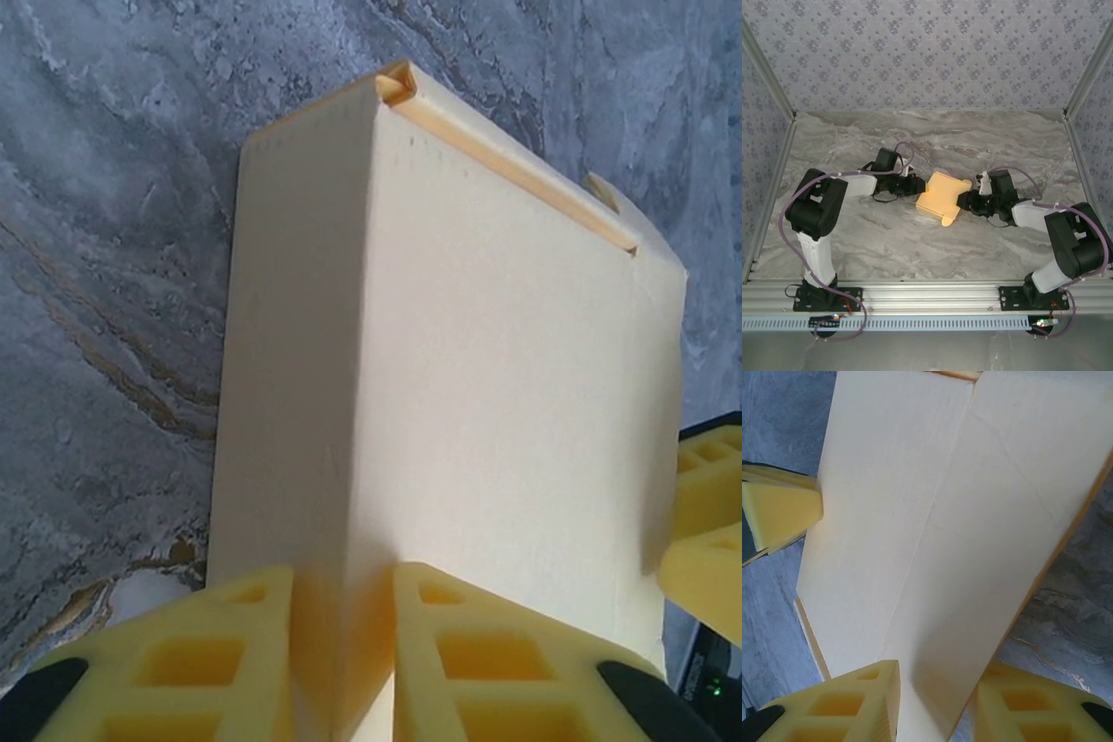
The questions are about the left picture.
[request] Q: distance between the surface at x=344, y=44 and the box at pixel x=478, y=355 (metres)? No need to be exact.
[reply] About 0.08 m apart.
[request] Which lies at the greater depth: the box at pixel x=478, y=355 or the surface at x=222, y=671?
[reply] I'd go with the box at pixel x=478, y=355.
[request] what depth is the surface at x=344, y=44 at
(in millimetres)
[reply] Approximately 141 mm.
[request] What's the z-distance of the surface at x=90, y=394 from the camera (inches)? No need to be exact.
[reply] 4 in from the camera.
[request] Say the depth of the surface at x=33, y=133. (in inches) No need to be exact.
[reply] About 3 in from the camera.
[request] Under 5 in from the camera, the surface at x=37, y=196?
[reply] Yes
